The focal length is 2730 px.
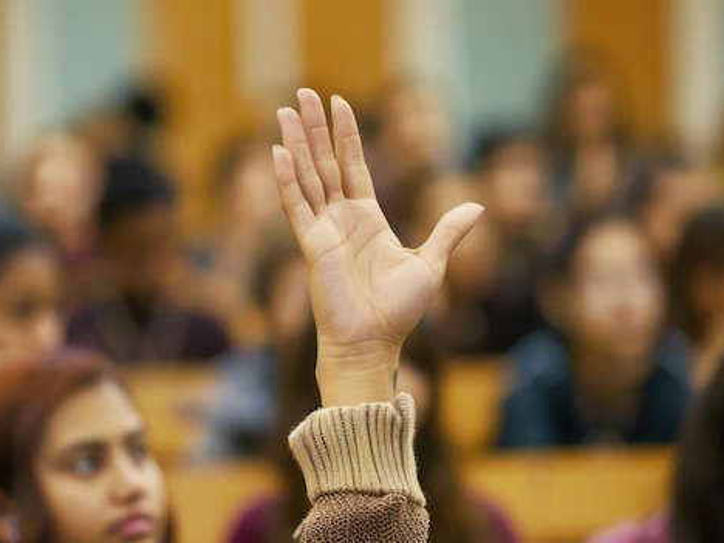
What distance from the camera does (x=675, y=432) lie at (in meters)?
6.98

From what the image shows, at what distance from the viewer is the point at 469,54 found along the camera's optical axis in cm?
1560

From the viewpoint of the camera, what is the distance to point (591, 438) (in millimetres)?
7039

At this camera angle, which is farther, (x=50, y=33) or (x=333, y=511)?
(x=50, y=33)

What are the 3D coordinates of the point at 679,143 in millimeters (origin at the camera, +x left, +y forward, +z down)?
(-1581, 13586, -638)

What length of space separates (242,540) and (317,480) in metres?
2.31

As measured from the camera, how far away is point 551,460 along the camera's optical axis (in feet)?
21.2

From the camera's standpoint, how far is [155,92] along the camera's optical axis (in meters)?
14.7

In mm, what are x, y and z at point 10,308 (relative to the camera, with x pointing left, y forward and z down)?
(730, 5650, 77)

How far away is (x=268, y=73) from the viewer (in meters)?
15.2

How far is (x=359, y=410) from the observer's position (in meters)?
3.01

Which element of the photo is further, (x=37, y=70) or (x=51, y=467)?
(x=37, y=70)

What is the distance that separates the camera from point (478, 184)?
11966mm

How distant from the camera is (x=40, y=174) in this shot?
10.8 metres

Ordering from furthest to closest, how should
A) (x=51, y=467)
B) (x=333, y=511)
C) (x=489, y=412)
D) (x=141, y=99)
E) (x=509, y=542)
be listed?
1. (x=141, y=99)
2. (x=489, y=412)
3. (x=509, y=542)
4. (x=51, y=467)
5. (x=333, y=511)

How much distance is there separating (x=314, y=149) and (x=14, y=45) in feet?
41.4

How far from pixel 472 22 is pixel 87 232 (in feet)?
17.4

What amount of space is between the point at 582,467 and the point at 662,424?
809mm

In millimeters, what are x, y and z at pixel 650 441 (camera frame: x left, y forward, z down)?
(-738, 6986, 435)

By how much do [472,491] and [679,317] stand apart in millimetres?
2316

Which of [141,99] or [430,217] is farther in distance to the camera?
[141,99]

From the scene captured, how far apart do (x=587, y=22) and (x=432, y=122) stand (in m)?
3.61

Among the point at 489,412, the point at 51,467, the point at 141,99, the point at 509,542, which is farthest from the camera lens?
the point at 141,99
